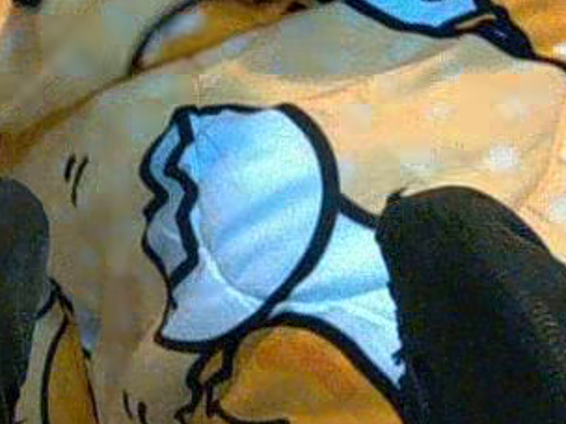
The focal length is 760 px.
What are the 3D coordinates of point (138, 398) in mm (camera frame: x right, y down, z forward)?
(-68, 88, 357)

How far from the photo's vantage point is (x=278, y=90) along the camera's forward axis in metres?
0.317

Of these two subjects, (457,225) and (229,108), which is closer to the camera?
(457,225)

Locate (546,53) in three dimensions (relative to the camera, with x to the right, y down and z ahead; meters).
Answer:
(0.101, -0.062, 0.309)

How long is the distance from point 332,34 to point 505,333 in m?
0.269

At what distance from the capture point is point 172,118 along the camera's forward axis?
0.325 meters

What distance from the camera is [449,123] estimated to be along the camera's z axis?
29.5 centimetres

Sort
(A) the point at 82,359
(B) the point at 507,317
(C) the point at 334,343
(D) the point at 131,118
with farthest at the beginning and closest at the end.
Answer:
(A) the point at 82,359 > (D) the point at 131,118 > (C) the point at 334,343 > (B) the point at 507,317

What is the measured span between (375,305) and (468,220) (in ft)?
0.598

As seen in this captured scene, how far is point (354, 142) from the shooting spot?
29.5cm

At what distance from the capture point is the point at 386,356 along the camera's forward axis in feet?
0.869

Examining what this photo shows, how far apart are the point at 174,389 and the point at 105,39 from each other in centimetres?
15.7

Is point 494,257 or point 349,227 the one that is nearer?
point 494,257

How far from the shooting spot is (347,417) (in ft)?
0.886

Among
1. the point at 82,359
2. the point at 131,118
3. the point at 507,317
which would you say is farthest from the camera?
the point at 82,359

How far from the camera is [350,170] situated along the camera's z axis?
11.39 inches

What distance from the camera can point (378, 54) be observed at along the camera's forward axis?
12.55 inches

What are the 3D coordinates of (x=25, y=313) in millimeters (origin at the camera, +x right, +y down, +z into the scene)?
(-30, 12, 87)

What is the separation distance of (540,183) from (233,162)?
4.36 inches

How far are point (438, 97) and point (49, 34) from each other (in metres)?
0.171

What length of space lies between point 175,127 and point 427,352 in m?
0.242

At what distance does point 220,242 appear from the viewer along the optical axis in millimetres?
300
